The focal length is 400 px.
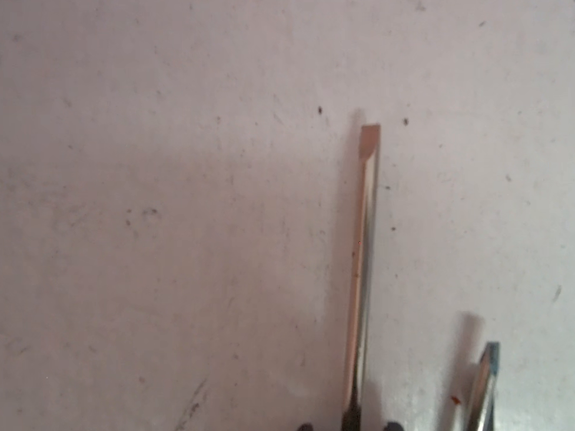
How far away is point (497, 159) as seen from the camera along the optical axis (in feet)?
0.308

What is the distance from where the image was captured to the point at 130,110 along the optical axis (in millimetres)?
97

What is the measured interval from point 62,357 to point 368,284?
0.238 ft

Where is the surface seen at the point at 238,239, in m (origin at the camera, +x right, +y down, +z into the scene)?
(-0.011, 0.005, 0.097)

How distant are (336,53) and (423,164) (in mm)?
33

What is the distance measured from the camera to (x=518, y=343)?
0.311 feet

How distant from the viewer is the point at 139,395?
0.098 meters

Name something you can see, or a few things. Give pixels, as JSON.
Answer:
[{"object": "clear-handled screwdriver", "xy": [361, 258]}]

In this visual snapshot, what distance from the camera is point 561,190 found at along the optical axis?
0.306 ft

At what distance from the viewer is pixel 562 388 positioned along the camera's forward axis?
0.095 meters

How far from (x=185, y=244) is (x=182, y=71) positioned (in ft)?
0.123

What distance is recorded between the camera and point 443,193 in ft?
0.311

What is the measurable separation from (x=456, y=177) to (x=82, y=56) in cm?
9.1

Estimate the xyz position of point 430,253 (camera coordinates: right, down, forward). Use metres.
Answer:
(0.037, 0.009, 0.095)

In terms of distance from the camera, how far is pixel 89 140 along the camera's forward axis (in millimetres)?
98
